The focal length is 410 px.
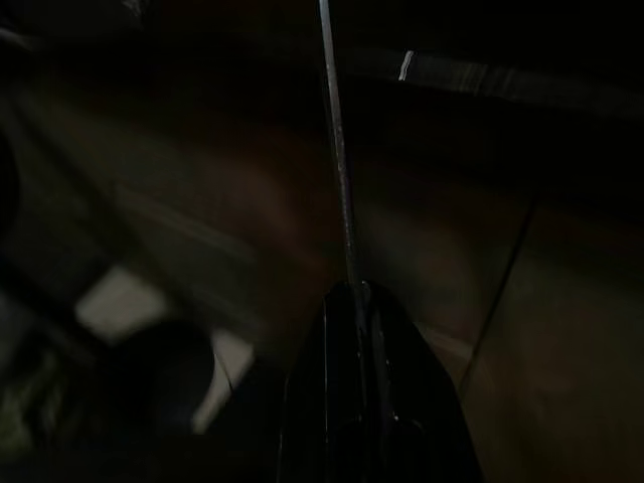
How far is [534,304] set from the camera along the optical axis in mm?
229

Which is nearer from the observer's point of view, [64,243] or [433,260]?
[433,260]

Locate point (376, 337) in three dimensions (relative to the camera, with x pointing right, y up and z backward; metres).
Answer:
(0.011, -0.021, -0.083)

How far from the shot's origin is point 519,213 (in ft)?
0.637

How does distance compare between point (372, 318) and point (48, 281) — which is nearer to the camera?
point (372, 318)

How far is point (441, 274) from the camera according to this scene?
0.250 meters

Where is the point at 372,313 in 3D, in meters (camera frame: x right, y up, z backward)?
(0.011, -0.017, -0.088)

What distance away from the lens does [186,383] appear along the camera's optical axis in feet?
2.679

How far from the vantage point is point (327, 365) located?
0.077m

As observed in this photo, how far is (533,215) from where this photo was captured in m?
0.191

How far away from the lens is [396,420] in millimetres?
67

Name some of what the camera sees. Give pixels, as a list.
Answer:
- spoon handle (336,152)

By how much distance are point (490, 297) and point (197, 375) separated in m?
0.723

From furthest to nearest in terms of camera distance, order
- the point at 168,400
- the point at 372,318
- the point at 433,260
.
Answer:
the point at 168,400, the point at 433,260, the point at 372,318

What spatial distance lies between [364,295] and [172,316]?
0.848 m

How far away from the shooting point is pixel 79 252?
87.1cm
